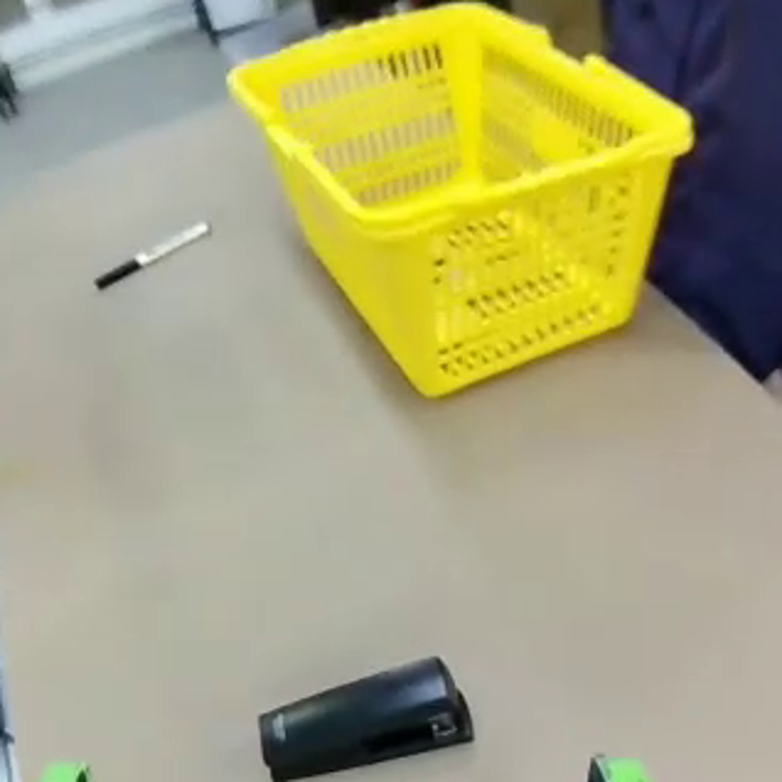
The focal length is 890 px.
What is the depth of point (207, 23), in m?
3.805
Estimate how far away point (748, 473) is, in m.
0.579
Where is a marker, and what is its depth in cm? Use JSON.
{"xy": [151, 254], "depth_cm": 90.8}
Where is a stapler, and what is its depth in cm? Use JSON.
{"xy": [367, 721], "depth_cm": 47.0}
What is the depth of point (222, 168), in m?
1.024
